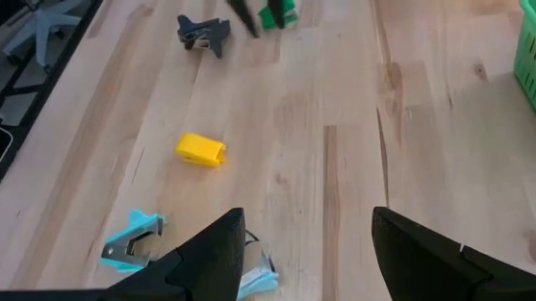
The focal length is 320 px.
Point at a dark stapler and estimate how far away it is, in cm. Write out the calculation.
Location: (203, 35)
Edge pixels: (178, 31), (223, 39)
Apparent size = √((223 - 178)² + (39 - 31)²) = 46 px
Physical size ≈ 4.7 cm
Depth = focal length · physical size / apparent size = 320 · 4.7 / 46 = 32.7 cm
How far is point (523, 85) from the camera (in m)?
0.231
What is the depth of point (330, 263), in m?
0.204
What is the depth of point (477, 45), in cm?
26.5
